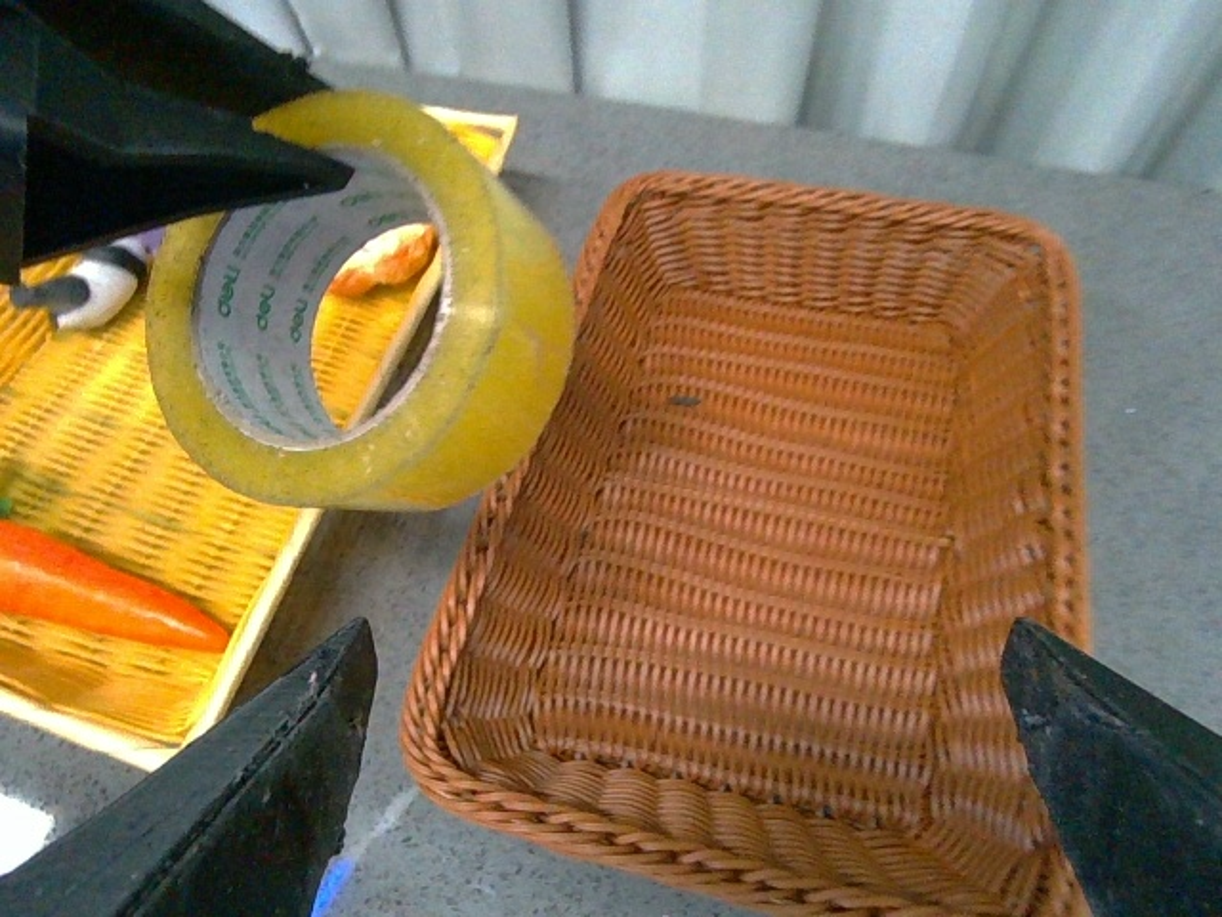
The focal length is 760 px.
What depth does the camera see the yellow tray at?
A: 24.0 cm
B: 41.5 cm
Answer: B: 41.5 cm
